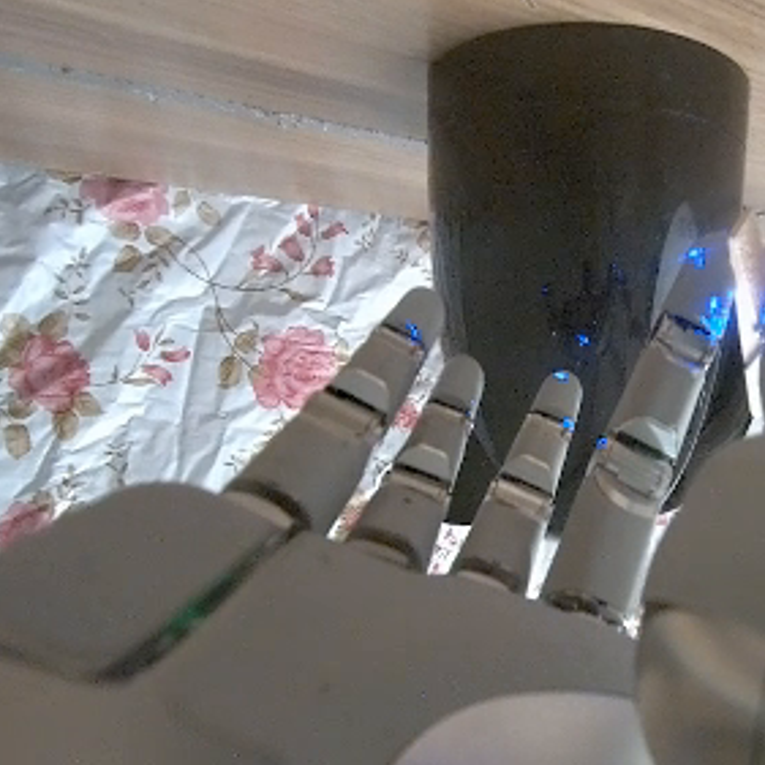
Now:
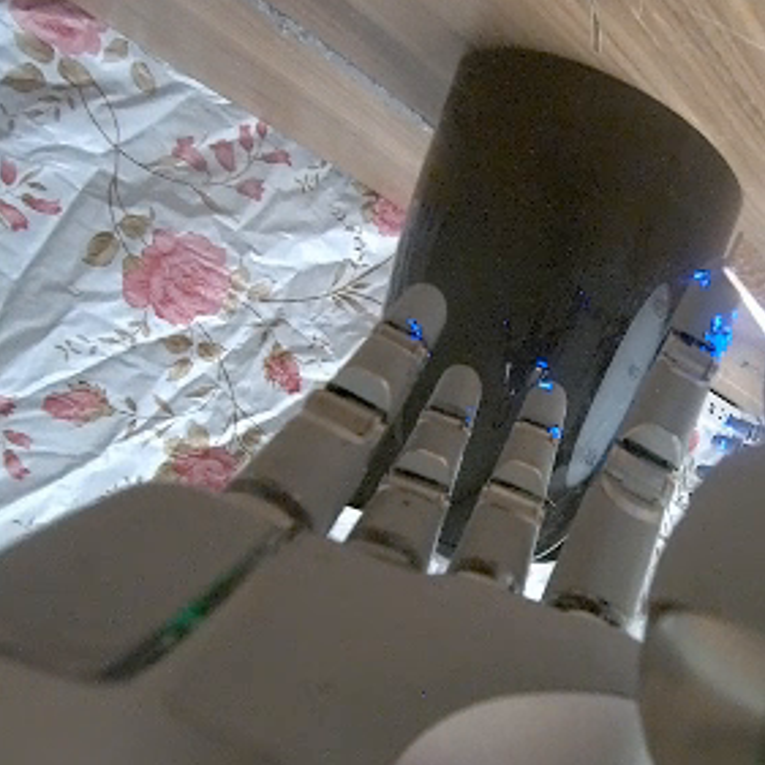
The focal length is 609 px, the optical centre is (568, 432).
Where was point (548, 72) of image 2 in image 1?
[500, 50]
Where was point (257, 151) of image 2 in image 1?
[316, 232]
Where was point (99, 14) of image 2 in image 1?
[158, 180]
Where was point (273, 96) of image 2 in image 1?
[309, 181]
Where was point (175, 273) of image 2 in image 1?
[290, 367]
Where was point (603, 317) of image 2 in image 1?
[627, 269]
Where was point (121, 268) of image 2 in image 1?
[249, 380]
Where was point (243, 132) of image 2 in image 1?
[299, 221]
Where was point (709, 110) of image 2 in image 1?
[666, 6]
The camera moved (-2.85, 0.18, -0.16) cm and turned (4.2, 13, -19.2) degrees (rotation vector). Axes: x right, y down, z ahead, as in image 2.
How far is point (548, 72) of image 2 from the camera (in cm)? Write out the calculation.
Same point in image 1: (500, 50)
Lens distortion: small, but non-square pixels can throw off triangulation
Estimated depth ≈ 24.6 cm
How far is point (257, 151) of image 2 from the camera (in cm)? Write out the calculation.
Same point in image 1: (316, 232)
Lens distortion: small, but non-square pixels can throw off triangulation
Estimated depth ≈ 55.8 cm
